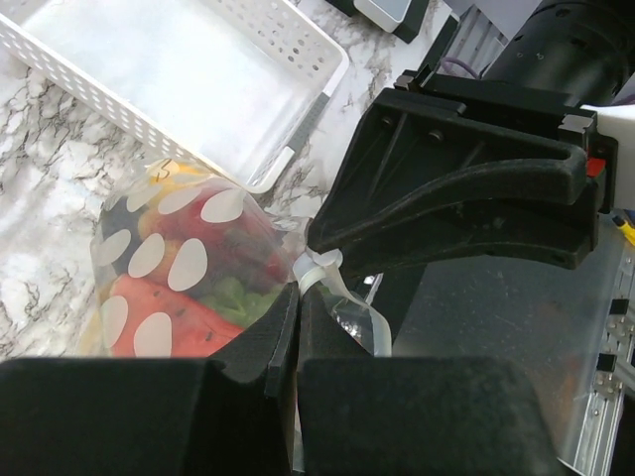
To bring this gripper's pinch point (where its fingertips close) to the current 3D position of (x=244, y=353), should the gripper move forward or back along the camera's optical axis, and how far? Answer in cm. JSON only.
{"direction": "back", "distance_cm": 6.8}

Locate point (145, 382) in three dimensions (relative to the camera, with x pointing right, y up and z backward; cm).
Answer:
(-1.4, -1.1, -3.2)

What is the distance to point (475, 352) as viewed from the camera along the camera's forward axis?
0.55 meters

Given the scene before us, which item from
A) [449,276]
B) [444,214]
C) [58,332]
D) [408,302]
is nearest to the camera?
[444,214]

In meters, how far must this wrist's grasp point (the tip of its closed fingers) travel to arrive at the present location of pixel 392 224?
0.06

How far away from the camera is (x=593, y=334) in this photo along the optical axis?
0.67 metres

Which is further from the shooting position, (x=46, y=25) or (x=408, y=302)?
(x=408, y=302)

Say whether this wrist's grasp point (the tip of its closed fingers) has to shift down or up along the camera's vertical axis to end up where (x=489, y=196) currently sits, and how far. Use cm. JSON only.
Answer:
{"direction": "up", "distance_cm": 3.7}

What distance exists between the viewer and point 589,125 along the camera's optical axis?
132 millimetres

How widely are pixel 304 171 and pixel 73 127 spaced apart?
0.25 metres

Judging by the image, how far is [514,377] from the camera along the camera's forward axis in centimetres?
3.3

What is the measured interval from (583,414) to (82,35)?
0.88 m

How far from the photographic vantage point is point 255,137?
1.524 feet

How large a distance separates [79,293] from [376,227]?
1.046 feet

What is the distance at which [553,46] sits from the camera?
167 mm

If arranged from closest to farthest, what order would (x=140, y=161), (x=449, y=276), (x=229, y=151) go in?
(x=140, y=161)
(x=229, y=151)
(x=449, y=276)

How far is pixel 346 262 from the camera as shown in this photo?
221 mm

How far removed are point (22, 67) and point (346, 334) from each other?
0.45 metres

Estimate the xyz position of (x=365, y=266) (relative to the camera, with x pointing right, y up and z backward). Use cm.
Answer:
(2.5, -1.3, -21.8)

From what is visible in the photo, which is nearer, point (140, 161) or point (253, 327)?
point (253, 327)

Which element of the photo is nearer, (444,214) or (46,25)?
(444,214)

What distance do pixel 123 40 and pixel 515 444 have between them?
509mm

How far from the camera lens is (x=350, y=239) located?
0.19 meters

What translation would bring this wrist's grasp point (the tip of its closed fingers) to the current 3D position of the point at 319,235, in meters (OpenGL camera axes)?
(0.006, 0.023, -0.048)

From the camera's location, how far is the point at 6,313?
34.0cm

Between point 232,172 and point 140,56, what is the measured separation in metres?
0.16

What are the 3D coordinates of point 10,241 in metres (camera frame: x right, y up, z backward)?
(-0.282, 0.001, -0.349)
